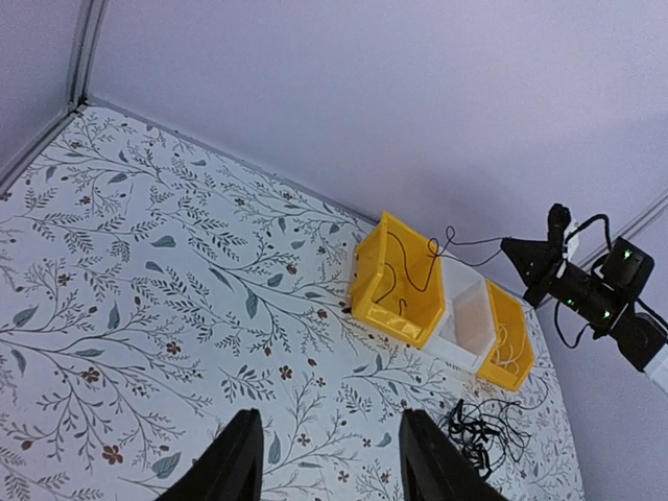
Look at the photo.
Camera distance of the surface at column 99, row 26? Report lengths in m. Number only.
0.397
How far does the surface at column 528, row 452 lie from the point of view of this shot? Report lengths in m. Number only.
0.504
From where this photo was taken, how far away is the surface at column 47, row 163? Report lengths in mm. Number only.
355
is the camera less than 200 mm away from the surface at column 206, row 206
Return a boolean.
False
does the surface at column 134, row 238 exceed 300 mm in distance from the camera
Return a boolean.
True
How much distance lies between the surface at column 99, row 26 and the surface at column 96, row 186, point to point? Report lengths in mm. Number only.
269
